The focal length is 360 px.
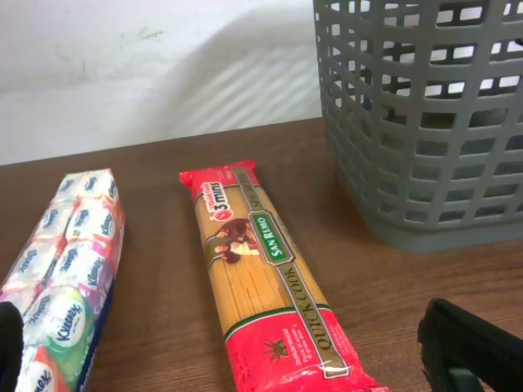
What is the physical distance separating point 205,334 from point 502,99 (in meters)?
0.274

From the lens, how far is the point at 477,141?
271 millimetres

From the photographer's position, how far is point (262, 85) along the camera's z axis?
0.597 m

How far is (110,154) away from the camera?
1.897ft

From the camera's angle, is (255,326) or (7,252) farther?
(7,252)

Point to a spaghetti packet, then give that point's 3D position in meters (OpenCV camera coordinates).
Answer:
(269, 283), at (0.006, 0.070, 0.286)

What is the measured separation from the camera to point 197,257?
14.21 inches

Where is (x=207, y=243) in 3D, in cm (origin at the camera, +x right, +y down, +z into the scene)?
(-5.2, 4.6, 33.8)

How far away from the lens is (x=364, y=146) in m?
0.325

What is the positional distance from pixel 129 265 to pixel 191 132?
31.5 centimetres

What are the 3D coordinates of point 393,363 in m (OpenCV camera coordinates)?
(0.095, 0.120, 0.258)

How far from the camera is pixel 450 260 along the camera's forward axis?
337mm

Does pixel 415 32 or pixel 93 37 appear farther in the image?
pixel 93 37

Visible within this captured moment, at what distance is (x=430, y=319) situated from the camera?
9.4 centimetres

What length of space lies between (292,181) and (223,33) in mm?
263

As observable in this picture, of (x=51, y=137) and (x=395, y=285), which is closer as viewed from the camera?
(x=395, y=285)

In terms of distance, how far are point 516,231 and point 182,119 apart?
0.483m

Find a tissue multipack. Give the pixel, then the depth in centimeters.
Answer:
(68, 272), 26.3 centimeters

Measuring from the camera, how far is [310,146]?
0.552m
